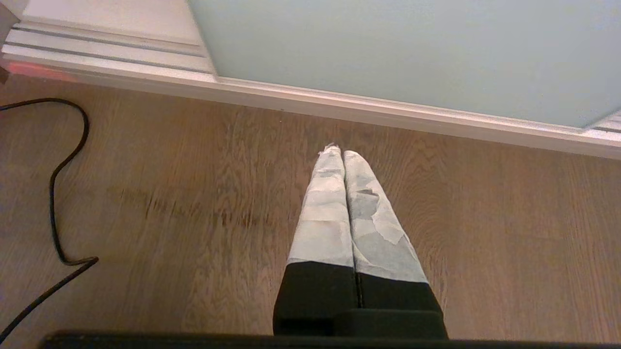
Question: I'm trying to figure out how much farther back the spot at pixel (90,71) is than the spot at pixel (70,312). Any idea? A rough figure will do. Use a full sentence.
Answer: The extra depth of the spot at pixel (90,71) over the spot at pixel (70,312) is 105 millimetres.

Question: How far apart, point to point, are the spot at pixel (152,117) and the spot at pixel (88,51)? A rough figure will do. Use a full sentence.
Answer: Between the spot at pixel (152,117) and the spot at pixel (88,51), the distance is 197 millimetres.

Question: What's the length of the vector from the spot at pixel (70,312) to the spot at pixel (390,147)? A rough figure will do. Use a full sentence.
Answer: The estimated distance from the spot at pixel (390,147) to the spot at pixel (70,312) is 742 millimetres.

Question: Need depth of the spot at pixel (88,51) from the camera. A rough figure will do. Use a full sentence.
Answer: The estimated depth of the spot at pixel (88,51) from the camera is 697 millimetres.

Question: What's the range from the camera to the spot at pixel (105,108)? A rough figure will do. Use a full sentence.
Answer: The spot at pixel (105,108) has a depth from the camera of 726 millimetres.

